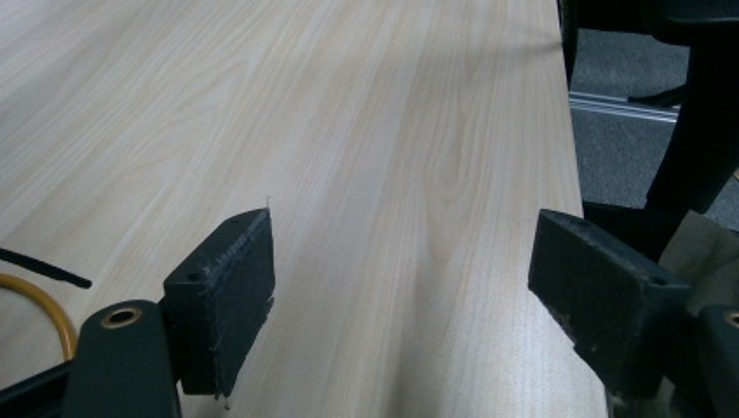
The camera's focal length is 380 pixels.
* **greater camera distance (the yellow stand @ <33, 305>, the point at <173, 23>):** The point at <173, 23>
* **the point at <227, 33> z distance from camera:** 31.5 cm
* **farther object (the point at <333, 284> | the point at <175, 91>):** The point at <175, 91>
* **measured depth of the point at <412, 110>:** 24.9 cm
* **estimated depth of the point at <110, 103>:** 26.2 cm
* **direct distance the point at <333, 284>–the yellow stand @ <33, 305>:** 13.7 cm
